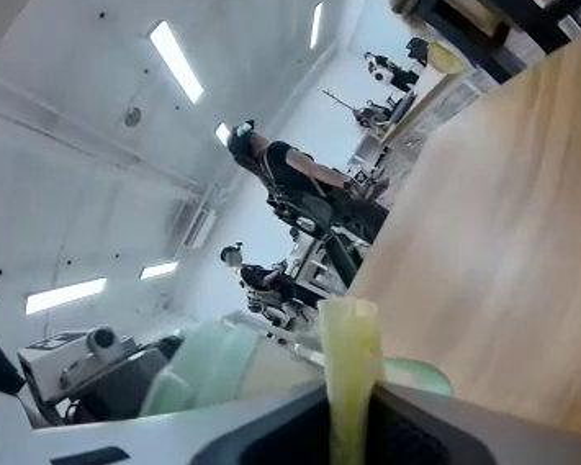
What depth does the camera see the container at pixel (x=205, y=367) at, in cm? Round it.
10 centimetres
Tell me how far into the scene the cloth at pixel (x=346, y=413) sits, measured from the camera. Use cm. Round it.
8 centimetres
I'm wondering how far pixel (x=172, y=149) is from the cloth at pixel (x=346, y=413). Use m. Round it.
4.63 metres
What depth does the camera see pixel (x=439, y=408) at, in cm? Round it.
6 centimetres
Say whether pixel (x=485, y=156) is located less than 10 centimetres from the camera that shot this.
nope
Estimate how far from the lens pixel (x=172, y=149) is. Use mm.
4019 millimetres
